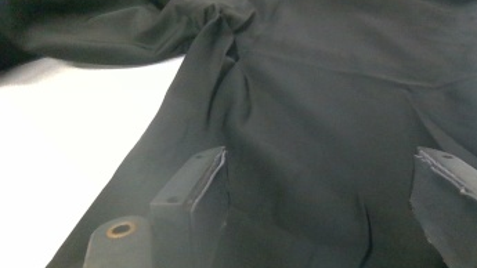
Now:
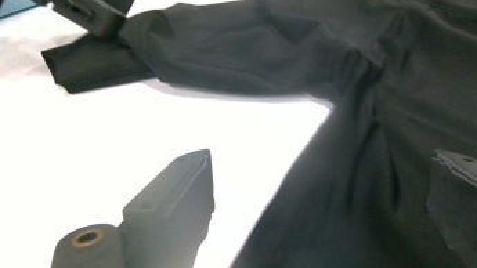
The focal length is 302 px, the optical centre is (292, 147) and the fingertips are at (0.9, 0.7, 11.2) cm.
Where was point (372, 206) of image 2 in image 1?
[225, 126]
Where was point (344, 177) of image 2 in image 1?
[202, 109]
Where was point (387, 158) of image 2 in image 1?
[244, 89]
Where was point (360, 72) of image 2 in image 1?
[211, 22]
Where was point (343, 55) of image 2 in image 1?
[203, 13]
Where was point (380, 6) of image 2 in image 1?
out of view
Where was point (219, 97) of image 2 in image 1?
[105, 71]
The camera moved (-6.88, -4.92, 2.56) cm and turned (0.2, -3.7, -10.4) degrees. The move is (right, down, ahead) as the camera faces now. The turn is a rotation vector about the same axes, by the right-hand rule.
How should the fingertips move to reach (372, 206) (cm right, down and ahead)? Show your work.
Match in image 1: (225, 126)
Lens distortion: small
With the camera's turn undone = (225, 126) rotated by (-0.2, 3.7, 10.4) degrees = (250, 117)
Parallax in x = 250 − 372 = -122 px
Pixels from centre = 250 − 292 = -42 px
Depth = (focal length × move right − pixels from centre × move ahead) / parallax = (302 × (-6.88) − (-42) × 2.56) / (-122) = (-2077.76 − (-107.52)) / (-122) = -1970.24 / (-122) = 16.1 cm
Right of the camera = (x − centre x) × depth / focal length = (372 − 292) × 16.1 / 302 = 4.3 cm
Down from the camera = (y − centre y) × depth / focal length = (206 − 147) × 16.1 / 302 = 3.1 cm
Offset = (right, down, depth) − fingertips = (4.3, 3.1, 16.1) − (0.9, 0.7, 11.2) = (3.4, 2.4, 4.9) cm
If I closed now, would that point be between the fingertips? no
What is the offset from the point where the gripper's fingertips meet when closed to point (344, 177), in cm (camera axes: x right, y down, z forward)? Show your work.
Match in image 1: (202, 109)
Lens distortion: small
With the camera's turn undone = (202, 109) rotated by (-0.2, 3.7, 10.4) degrees = (231, 97)
Parallax in x = 231 − 344 = -113 px
Pixels from centre = 231 − 292 = -61 px
Depth = (focal length × move right − pixels from centre × move ahead) / parallax = (302 × (-6.88) − (-61) × 2.56) / (-113) = (-2077.76 − (-156.16)) / (-113) = -1921.6 / (-113) = 17.0 cm
Right of the camera = (x − centre x) × depth / focal length = (344 − 292) × 17.0 / 302 = 2.9 cm
Down from the camera = (y − centre y) × depth / focal length = (177 − 147) × 17.0 / 302 = 1.7 cm
Offset = (right, down, depth) − fingertips = (2.9, 1.7, 17.0) − (0.9, 0.7, 11.2) = (2.0, 1.0, 5.8) cm
If I closed now, would that point be between the fingertips? no
